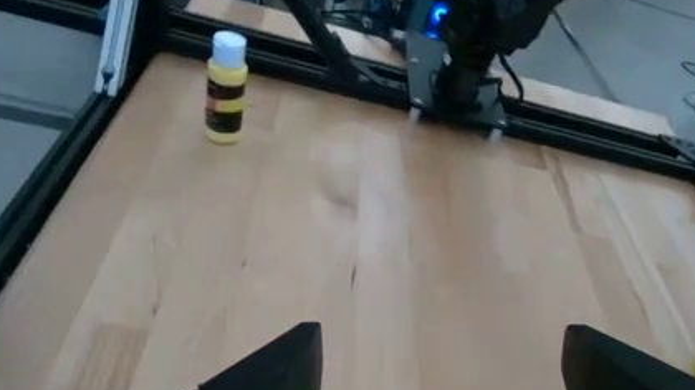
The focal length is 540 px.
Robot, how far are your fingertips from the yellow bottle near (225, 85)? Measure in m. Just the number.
0.434

